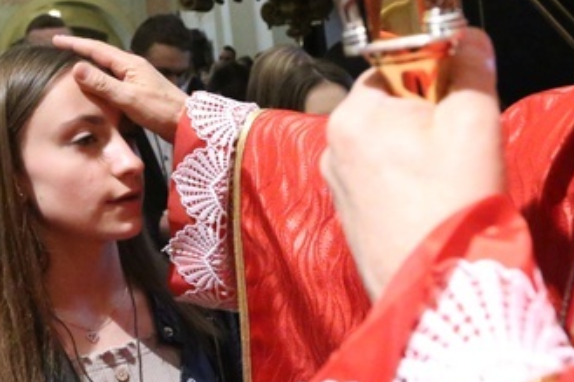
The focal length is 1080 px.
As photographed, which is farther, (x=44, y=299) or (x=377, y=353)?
(x=44, y=299)

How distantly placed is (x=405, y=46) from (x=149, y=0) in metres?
15.3

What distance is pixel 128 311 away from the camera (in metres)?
2.06

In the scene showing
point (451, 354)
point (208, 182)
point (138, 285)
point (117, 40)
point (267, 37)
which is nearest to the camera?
point (451, 354)

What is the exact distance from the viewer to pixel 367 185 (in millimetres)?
917

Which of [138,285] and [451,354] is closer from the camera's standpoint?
[451,354]

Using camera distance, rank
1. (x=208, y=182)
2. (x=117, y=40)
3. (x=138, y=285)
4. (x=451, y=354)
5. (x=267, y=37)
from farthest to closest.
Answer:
(x=117, y=40) → (x=267, y=37) → (x=138, y=285) → (x=208, y=182) → (x=451, y=354)

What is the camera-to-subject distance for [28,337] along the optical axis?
1827 mm

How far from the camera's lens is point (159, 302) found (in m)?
2.11

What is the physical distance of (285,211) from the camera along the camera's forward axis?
166 centimetres

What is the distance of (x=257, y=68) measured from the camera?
337cm

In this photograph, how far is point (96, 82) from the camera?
1827 mm

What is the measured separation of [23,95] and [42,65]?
6cm

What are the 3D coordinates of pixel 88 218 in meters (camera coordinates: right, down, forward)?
(-0.35, 0.05, 1.87)

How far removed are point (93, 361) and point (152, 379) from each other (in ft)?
0.39

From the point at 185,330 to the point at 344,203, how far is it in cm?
117

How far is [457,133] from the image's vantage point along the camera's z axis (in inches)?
35.1

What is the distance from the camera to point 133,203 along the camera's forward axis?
1.91 metres

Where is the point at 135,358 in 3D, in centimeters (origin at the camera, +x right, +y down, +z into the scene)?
(-28, 31, 199)

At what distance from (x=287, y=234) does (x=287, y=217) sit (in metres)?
0.03

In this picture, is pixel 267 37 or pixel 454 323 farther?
pixel 267 37

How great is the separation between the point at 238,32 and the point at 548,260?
1057 centimetres

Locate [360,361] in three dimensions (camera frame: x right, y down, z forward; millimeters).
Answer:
(57, 137, 887)
